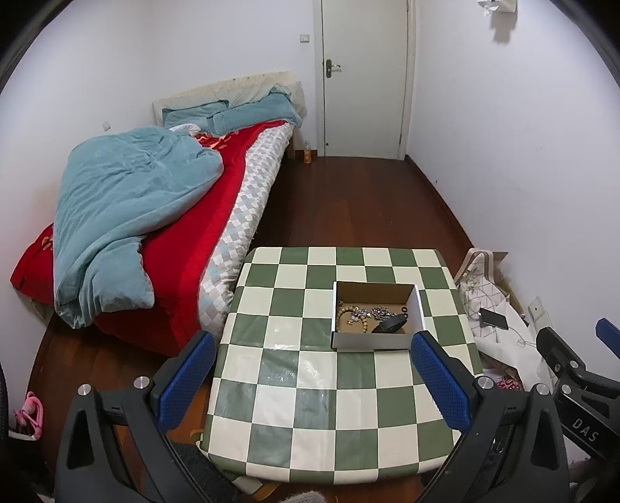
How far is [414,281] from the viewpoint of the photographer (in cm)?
57.9

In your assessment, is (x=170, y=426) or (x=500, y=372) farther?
(x=500, y=372)

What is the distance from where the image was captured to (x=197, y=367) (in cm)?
9.0

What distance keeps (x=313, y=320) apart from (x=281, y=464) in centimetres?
31.4

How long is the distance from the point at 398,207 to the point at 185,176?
1.42 m

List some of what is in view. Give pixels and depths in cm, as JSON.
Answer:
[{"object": "bed", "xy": [163, 232], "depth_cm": 65.3}, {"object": "green-and-white checked cloth", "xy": [334, 405], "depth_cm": 37.9}]

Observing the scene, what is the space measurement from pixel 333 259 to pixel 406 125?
2168mm

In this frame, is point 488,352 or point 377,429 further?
point 488,352

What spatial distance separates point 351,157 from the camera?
234.3 centimetres

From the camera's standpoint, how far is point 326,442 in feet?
1.07

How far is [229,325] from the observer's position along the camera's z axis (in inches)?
19.75

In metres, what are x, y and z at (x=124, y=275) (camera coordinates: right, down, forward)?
(-0.470, 0.032, 0.457)

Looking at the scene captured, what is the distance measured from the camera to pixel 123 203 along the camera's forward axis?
0.56 meters

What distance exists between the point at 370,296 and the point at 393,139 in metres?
2.24

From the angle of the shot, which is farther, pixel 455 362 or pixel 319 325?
pixel 319 325

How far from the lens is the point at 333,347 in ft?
1.50

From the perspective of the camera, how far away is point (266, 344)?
47.1 centimetres

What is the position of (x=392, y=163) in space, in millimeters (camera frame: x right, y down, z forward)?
(850, -1049, 2247)
